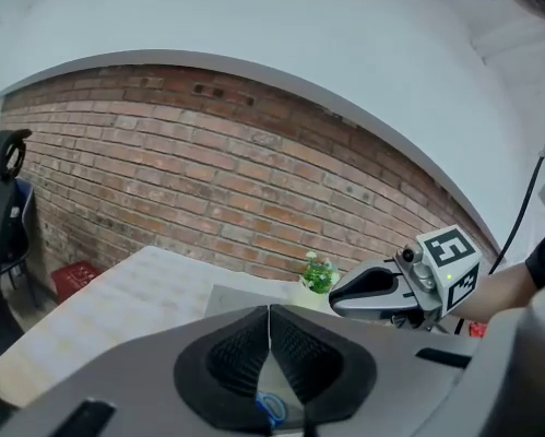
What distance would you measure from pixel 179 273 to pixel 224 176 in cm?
36.0

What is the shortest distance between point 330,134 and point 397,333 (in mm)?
644

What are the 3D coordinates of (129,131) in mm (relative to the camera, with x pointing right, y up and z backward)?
(-535, 340, -466)

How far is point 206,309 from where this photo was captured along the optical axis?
0.326 meters

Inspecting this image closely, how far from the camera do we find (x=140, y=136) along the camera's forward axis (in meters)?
0.478

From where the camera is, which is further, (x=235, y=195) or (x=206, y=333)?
(x=235, y=195)

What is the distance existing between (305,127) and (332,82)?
7.06 inches

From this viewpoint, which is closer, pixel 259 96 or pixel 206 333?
pixel 206 333

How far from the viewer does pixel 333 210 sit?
620 mm

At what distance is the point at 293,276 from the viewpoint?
0.649 metres

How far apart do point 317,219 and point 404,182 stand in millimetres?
465

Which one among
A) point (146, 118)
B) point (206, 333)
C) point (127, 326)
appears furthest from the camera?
point (146, 118)

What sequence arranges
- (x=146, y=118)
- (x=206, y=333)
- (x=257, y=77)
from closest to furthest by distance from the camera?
(x=206, y=333) < (x=257, y=77) < (x=146, y=118)

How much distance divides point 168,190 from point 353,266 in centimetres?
80.7

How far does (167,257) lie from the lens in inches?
20.91

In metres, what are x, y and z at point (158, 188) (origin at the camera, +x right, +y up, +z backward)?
(-0.410, 0.114, -0.523)

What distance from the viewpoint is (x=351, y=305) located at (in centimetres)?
17.1

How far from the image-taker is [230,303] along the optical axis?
1.247 ft

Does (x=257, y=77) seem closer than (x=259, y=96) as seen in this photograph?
Yes

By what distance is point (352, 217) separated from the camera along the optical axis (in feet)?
2.088

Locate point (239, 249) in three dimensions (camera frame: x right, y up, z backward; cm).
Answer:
(-12.2, -11.6, -60.0)

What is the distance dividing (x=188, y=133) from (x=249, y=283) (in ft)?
1.894

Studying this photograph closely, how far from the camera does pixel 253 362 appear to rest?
79 millimetres
